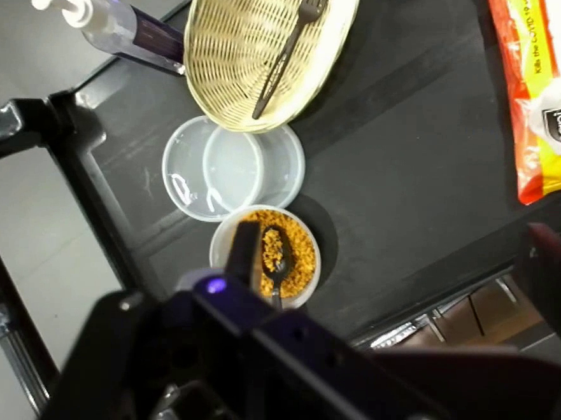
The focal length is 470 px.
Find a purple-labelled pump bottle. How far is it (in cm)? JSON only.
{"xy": [132, 32], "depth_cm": 40.7}
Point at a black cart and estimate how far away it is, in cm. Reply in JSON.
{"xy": [406, 147], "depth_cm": 48.9}
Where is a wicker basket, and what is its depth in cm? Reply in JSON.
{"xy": [228, 38], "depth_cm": 51.1}
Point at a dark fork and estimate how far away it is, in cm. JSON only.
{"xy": [291, 45], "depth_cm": 48.4}
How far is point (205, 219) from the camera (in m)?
0.532
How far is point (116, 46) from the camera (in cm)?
40.3
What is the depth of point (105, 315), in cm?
10.1
